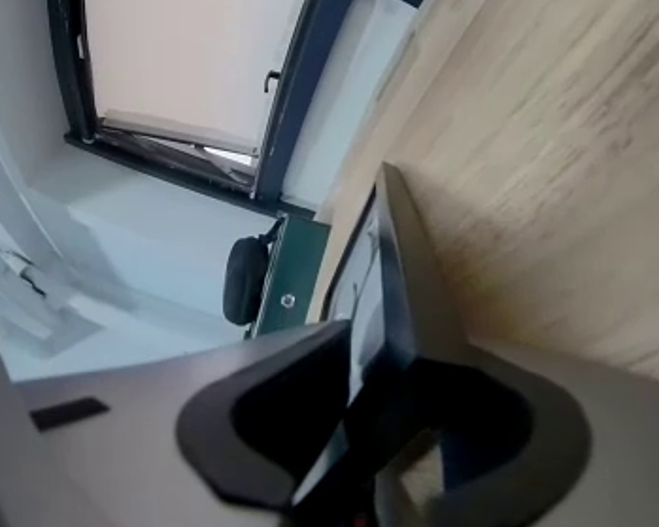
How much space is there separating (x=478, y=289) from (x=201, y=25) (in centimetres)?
103.1

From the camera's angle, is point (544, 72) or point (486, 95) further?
point (486, 95)

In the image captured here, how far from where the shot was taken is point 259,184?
1.055m

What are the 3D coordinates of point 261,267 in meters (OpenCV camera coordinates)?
(-0.097, 0.007, 0.424)

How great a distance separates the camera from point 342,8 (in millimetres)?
482

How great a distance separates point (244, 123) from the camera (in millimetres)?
1018

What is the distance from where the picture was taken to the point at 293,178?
102.2cm

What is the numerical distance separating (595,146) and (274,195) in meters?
1.113

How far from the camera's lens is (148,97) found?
36.29 inches

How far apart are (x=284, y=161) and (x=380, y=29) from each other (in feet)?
1.758

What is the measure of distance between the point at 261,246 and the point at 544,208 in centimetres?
38.6

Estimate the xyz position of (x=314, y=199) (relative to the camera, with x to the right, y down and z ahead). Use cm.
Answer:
(-6.4, -24.9, 111.9)

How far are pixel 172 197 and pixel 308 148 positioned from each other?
586 millimetres

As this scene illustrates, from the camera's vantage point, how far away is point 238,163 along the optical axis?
1.162m

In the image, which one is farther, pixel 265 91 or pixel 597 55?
pixel 265 91

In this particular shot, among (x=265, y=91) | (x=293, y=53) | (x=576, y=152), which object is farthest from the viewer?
(x=265, y=91)

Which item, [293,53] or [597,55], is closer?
[597,55]

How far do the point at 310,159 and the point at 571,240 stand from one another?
0.939 metres

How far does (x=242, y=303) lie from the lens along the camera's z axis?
0.445 m

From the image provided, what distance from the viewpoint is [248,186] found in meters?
1.117

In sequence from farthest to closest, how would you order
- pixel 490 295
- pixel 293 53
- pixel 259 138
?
pixel 259 138
pixel 293 53
pixel 490 295

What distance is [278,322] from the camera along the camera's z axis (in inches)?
17.23

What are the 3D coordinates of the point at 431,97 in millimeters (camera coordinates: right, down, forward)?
(76, -127, 185)
